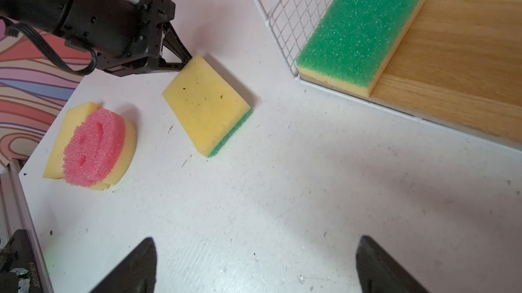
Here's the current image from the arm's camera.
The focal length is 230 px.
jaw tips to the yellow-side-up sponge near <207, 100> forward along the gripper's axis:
186 millimeters
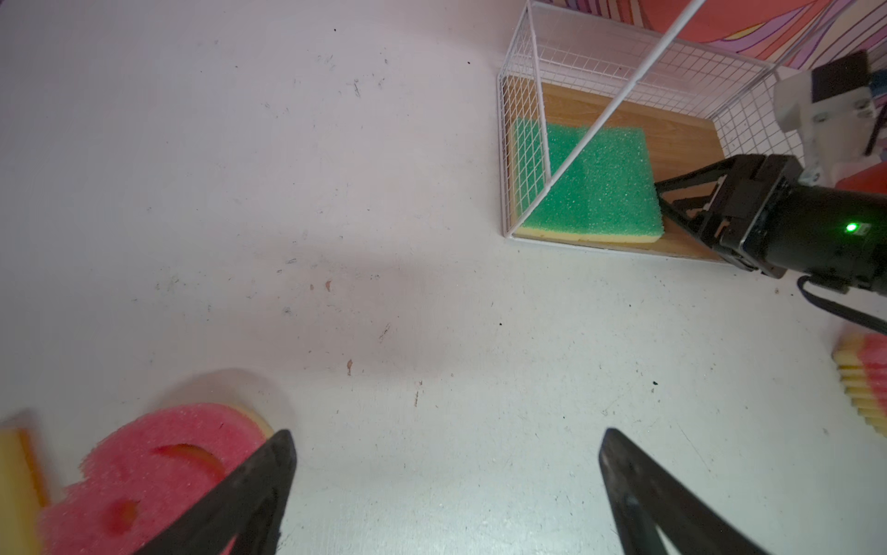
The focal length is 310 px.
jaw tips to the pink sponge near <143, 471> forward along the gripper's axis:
41 millimeters
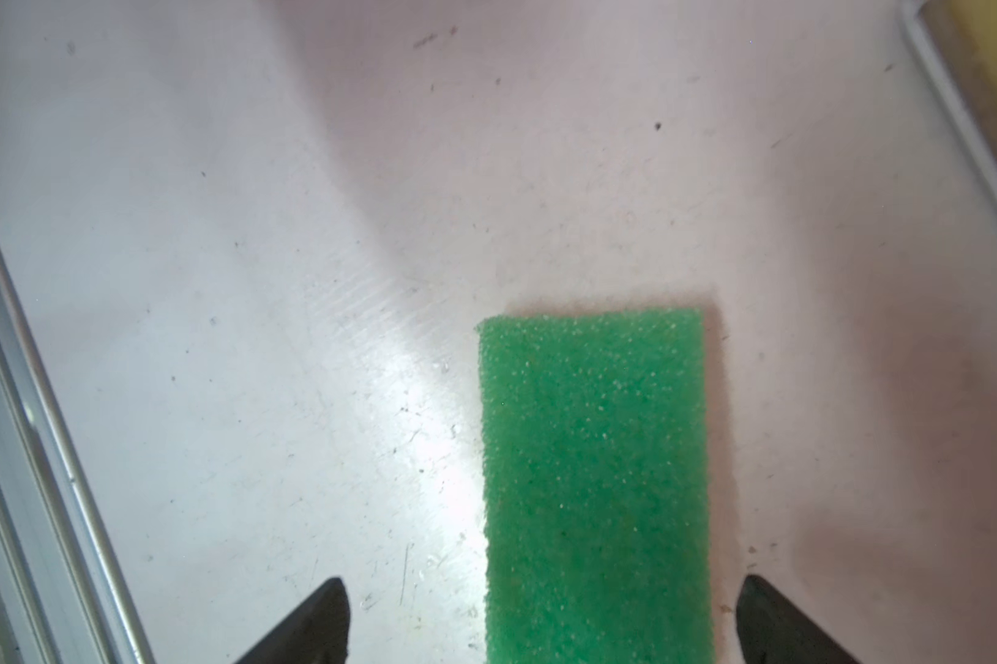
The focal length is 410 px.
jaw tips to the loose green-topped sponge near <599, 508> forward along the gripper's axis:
42 millimeters
